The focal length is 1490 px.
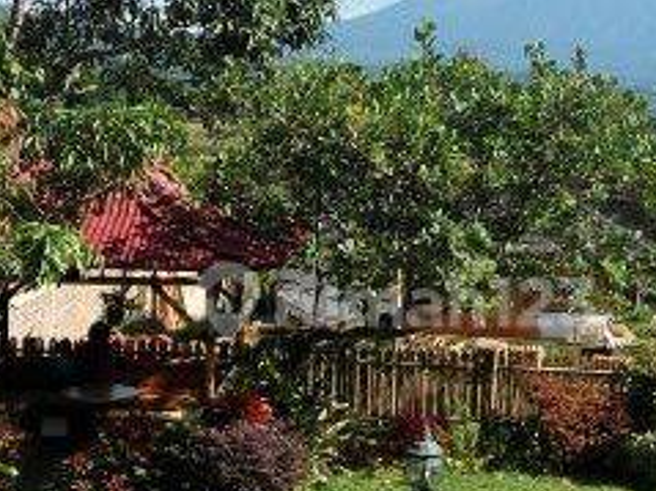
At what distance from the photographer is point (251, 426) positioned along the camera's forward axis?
18709 mm

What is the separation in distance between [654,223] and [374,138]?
23.5ft

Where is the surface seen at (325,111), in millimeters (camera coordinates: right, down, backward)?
(-31, -1789, -20010)

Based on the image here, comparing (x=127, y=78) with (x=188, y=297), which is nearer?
(x=127, y=78)

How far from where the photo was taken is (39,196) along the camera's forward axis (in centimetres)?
1823

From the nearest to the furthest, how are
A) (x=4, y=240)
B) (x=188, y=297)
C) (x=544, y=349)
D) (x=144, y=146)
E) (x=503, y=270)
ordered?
(x=4, y=240), (x=144, y=146), (x=503, y=270), (x=544, y=349), (x=188, y=297)

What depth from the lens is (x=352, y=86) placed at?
20555 mm

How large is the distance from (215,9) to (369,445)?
688 cm

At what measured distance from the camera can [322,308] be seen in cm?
2941

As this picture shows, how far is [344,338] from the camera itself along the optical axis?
22.8 meters

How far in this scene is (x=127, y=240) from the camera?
22001mm

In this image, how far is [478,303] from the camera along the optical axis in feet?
65.5

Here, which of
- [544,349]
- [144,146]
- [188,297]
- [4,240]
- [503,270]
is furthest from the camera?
[188,297]

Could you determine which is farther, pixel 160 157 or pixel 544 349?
pixel 544 349

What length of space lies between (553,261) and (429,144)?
105 inches

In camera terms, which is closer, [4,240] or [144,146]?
[4,240]

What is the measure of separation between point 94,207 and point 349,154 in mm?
3504

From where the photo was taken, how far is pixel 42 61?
928 inches

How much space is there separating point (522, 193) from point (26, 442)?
25.6 feet

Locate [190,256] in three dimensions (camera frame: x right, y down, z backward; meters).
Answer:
(-1.98, 0.16, -21.71)

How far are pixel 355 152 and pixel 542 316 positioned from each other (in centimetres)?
1063

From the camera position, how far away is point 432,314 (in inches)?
1017

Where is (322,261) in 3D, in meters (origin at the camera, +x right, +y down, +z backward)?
(-0.07, 0.22, -20.14)
